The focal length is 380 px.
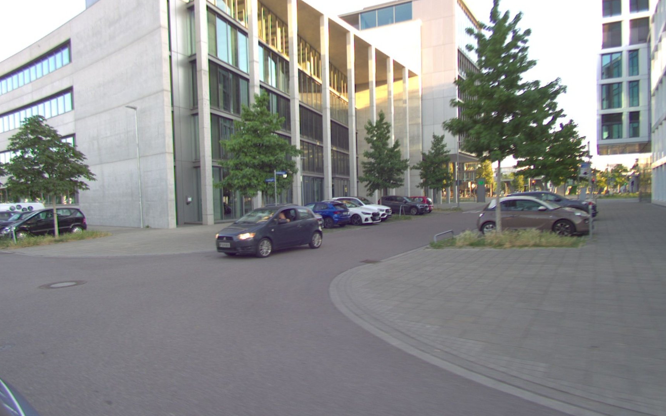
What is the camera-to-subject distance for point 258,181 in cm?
1710

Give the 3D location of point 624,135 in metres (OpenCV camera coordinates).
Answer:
(33.28, -8.07, 45.32)

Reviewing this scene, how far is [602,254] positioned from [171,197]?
65.7 ft

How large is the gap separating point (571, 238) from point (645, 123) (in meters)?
44.8

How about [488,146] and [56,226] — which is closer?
[488,146]

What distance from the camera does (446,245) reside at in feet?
40.7

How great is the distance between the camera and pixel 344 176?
46.4 metres

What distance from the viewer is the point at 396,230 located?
19.4 meters

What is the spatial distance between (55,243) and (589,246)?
66.8ft

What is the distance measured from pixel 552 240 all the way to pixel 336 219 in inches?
460

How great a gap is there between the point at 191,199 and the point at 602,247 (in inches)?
892

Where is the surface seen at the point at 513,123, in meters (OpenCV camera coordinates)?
(5.20, -2.39, 11.32)

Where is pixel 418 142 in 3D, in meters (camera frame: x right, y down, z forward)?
(11.69, -8.79, 53.39)

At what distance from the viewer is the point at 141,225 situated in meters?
22.7

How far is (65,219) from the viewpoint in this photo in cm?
1982

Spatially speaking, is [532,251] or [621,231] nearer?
[532,251]

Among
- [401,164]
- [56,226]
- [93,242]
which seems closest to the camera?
[93,242]

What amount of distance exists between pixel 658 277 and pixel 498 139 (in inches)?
231

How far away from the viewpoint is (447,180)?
125 ft

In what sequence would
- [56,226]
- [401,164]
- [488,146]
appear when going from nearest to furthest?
[488,146] < [56,226] < [401,164]

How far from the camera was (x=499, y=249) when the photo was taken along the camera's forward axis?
1094 centimetres

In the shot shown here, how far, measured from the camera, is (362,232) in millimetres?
19125

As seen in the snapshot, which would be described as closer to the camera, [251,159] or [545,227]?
[545,227]
